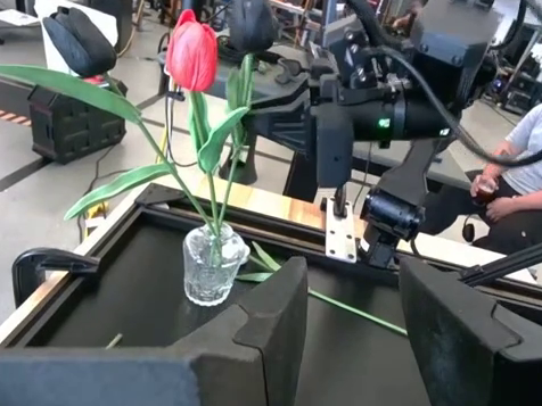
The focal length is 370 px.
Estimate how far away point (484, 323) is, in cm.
6.6
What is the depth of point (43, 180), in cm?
179.7
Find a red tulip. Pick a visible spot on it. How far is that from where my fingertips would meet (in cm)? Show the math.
Where the fingertips would meet: at (356, 272), depth ≈ 11.0 cm
Red tulip: at (194, 43), depth ≈ 23.6 cm
Forward = object depth - fingertip depth = 23.6 - 11.0 = 12.6 cm
Right of the fingertips ≈ -9.2 cm
Down from the fingertips ≈ -12.5 cm
Straight-line distance = √(forward² + right² + down²) = √(12.6² + (-9.2)² + (-12.5)²) = 20.0 cm
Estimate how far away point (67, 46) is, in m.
0.25
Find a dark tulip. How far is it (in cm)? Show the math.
Position in the image: (87, 51)
Edge pixels: (61, 55), (98, 29)
Apparent size = √((98 - 61)² + (55 - 29)²) = 45 px
True size ≈ 3.1 cm
Distance from the camera = focal length · true size / apparent size = 370 · 3.1 / 45 = 25.5 cm
